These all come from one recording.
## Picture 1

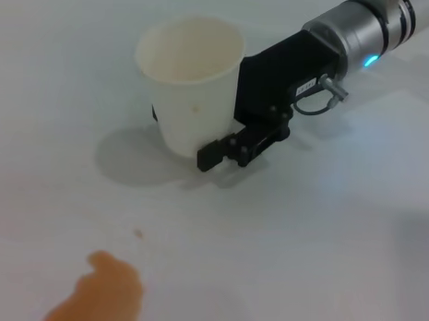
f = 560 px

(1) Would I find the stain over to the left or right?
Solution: left
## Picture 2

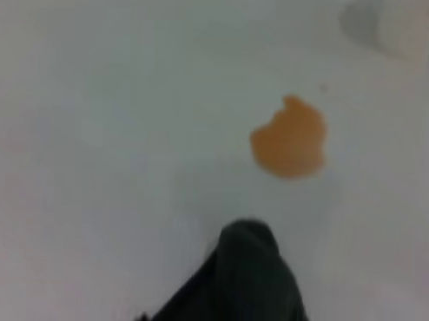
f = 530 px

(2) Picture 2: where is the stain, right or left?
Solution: right
